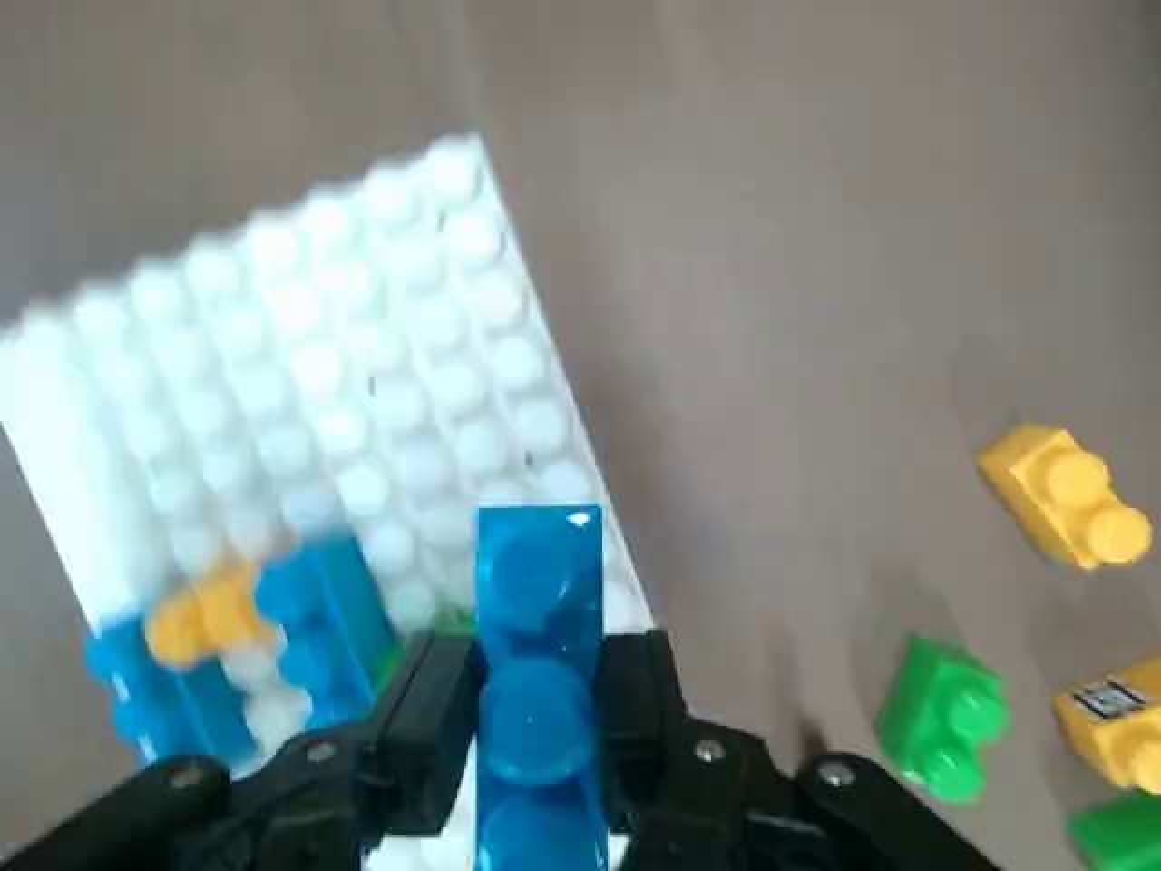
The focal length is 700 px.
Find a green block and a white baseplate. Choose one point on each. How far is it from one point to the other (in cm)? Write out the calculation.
Green block: pixel (946, 708), depth ≈ 33.0 cm
White baseplate: pixel (340, 362), depth ≈ 34.2 cm
Gap in the image plane ≈ 33.4 cm
Depth gap = 34.2 − 33.0 = 1.2 cm
Total distance = √(gap in the image plane² + depth gap²) = √(33.4² + 1.2²) = 33.4 cm
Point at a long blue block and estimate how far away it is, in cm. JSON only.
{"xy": [171, 712], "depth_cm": 33.2}
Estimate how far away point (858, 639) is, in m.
0.378
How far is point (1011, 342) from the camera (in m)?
0.356
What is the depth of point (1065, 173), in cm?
34.6
